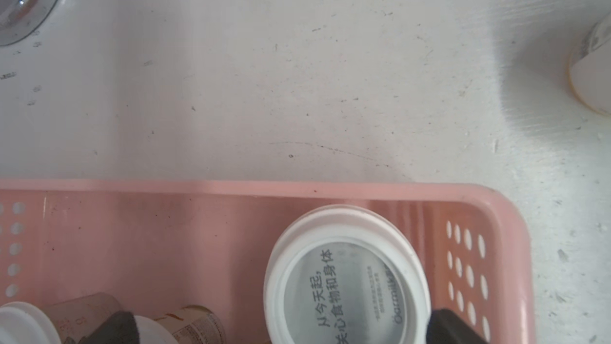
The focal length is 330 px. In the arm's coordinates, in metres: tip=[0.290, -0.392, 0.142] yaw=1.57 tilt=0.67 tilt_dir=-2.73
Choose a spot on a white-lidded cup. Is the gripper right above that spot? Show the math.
White-lidded cup: at (346, 290)
Going straight down, the gripper lands at: (300, 272)
Offset right in the image ≈ 0.018 m
Offset up in the image ≈ -0.005 m
Image right, in the arm's axes = (cos(yaw), sin(yaw)) = (cos(1.57), sin(1.57)) = (0.001, 1.000)
Image up, in the arm's axes = (-sin(yaw), cos(yaw)) = (-1.000, 0.001)
Move = offset right · image right + offset up · image up = 0.018 · (0.001, 1.000) + (-0.005) · (-1.000, 0.001) = (0.005, 0.018) m
Target = tip + move = (0.290, -0.392) + (0.005, 0.018) = (0.295, -0.374) m
Length of the move = √(0.005² + 0.018²) = 0.019 m
Lined up (within 0.02 m)? 0.019 < 0.02, so yes
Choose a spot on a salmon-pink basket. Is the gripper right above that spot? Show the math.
Salmon-pink basket: at (170, 245)
Going straight down, the gripper lands at: (300, 272)
Offset right in the image ≈ -0.114 m
Offset up in the image ≈ -0.008 m (measured parallel to the ground, though from here the point appears above the landing spot)
Image right, in the arm's axes = (cos(yaw), sin(yaw)) = (cos(1.57), sin(1.57)) = (0.001, 1.000)
Image up, in the arm's axes = (-sin(yaw), cos(yaw)) = (-1.000, 0.001)
Move = offset right · image right + offset up · image up = -0.114 · (0.001, 1.000) + (-0.008) · (-1.000, 0.001) = (0.008, -0.114) m
Target = tip + move = (0.290, -0.392) + (0.008, -0.114) = (0.298, -0.506) m
Length of the move = √(0.008² + (-0.114)²) = 0.114 m
Lined up (within 0.02 m)? 0.114 ≥ 0.02, so no
